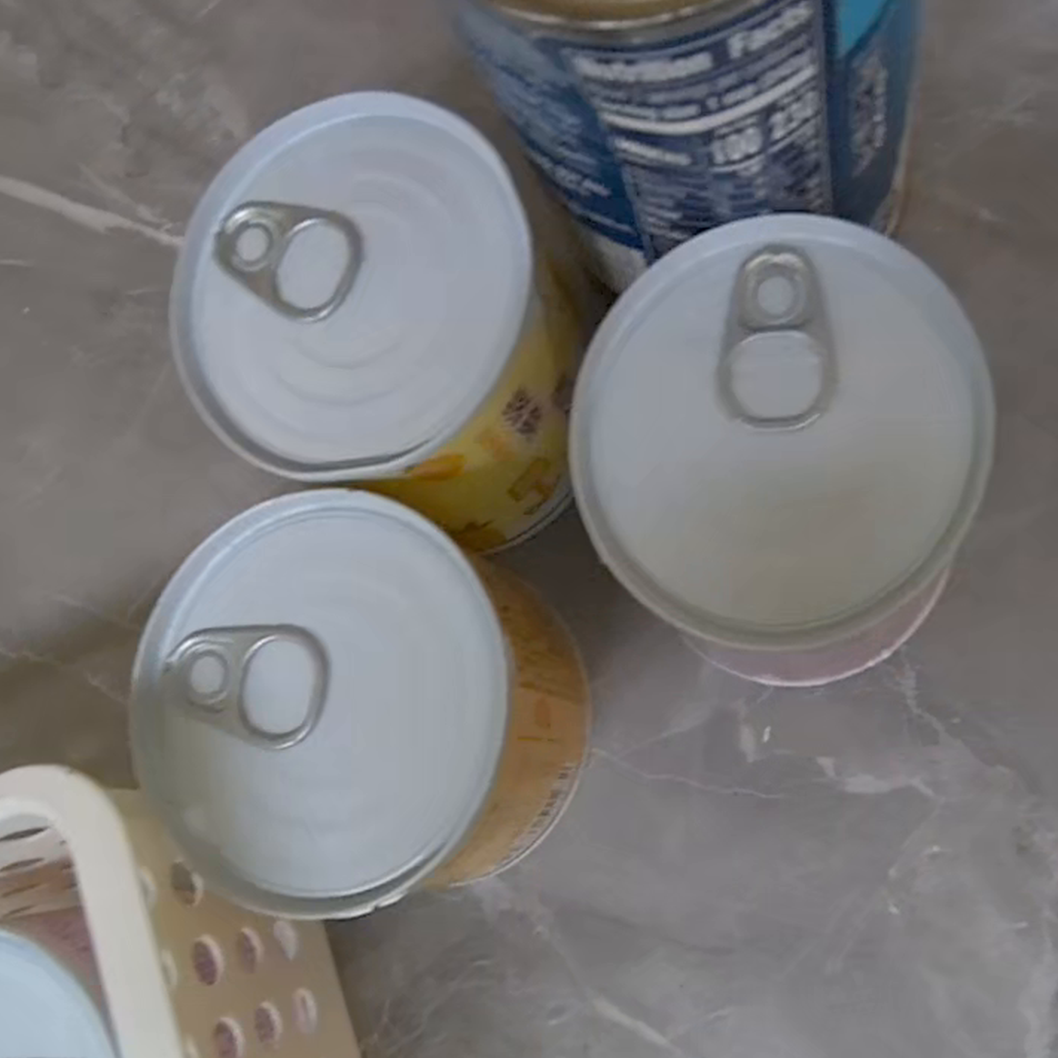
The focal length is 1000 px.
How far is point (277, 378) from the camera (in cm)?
20.1
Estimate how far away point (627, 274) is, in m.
0.224
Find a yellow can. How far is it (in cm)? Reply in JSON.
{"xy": [374, 314], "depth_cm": 19.9}
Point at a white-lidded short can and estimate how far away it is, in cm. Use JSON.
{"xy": [780, 438], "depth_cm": 18.4}
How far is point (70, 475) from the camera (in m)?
0.277
